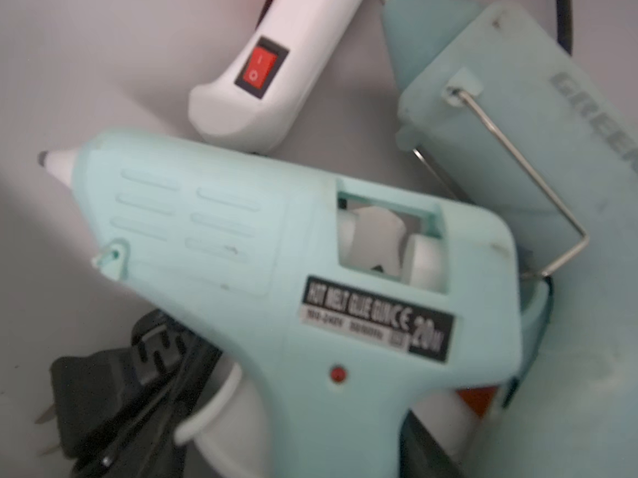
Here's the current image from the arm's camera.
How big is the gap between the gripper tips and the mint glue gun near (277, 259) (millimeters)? 48mm.
